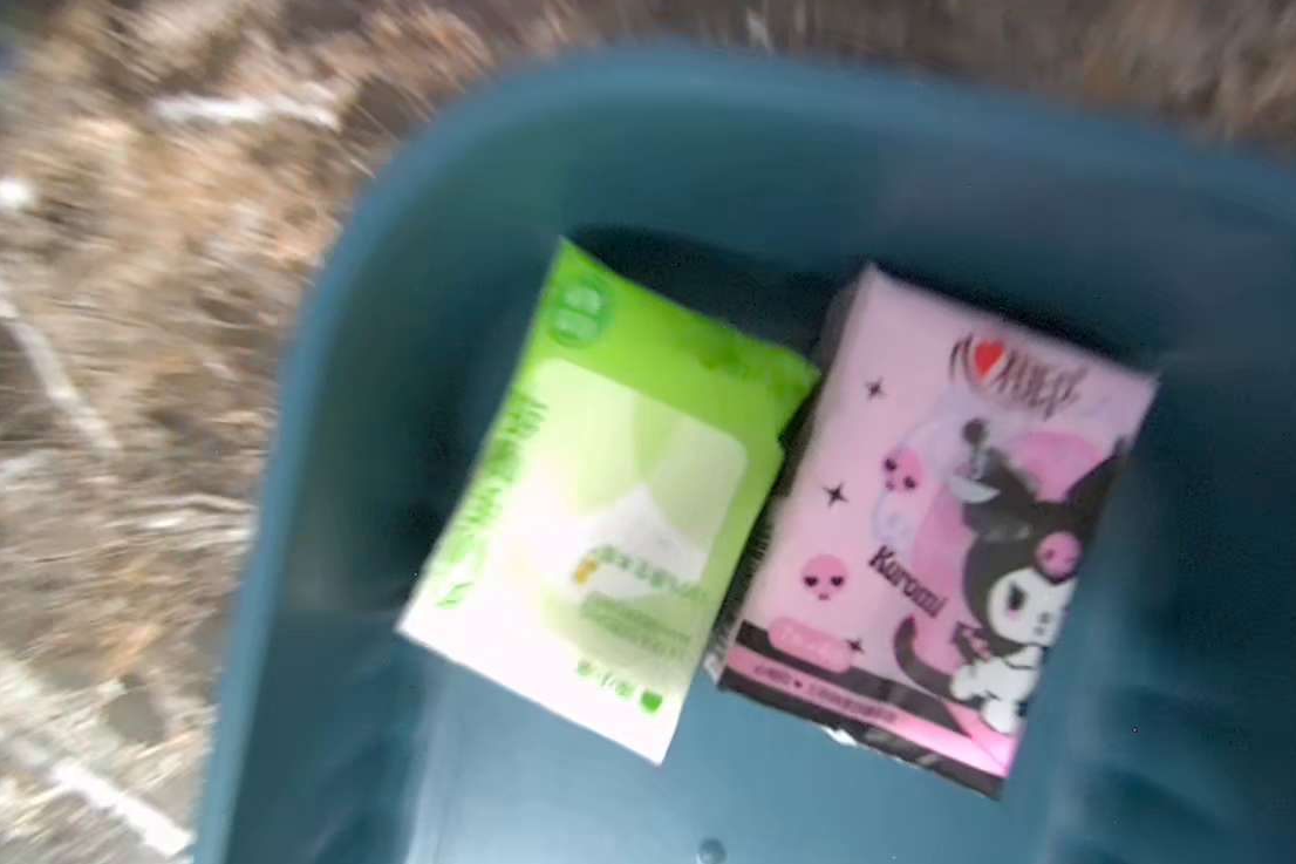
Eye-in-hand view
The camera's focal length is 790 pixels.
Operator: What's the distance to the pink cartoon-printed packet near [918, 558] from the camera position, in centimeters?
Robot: roughly 13.1 centimeters
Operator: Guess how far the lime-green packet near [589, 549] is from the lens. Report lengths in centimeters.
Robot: roughly 13.7 centimeters
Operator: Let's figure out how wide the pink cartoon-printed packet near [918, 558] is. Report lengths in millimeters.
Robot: roughly 51 millimeters
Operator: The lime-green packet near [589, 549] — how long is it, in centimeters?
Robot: roughly 6.9 centimeters
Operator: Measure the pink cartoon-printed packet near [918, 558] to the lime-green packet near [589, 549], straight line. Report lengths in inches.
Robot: roughly 2.2 inches
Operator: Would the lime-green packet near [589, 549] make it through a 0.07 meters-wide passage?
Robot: yes
